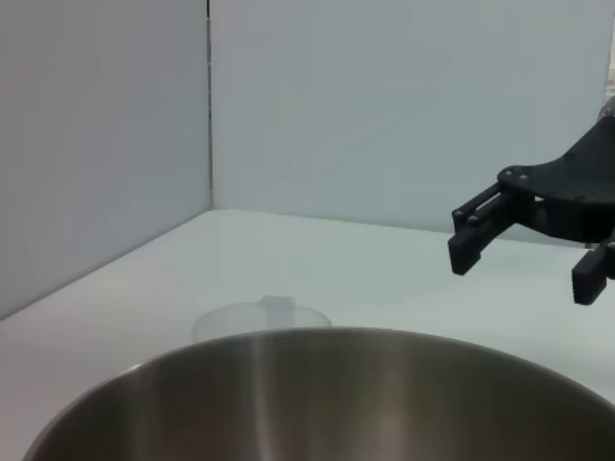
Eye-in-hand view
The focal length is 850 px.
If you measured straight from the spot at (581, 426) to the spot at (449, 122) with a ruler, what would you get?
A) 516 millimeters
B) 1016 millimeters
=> A
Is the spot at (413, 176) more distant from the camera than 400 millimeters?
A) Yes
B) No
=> A
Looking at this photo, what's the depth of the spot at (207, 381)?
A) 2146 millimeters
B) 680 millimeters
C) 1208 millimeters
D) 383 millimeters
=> D
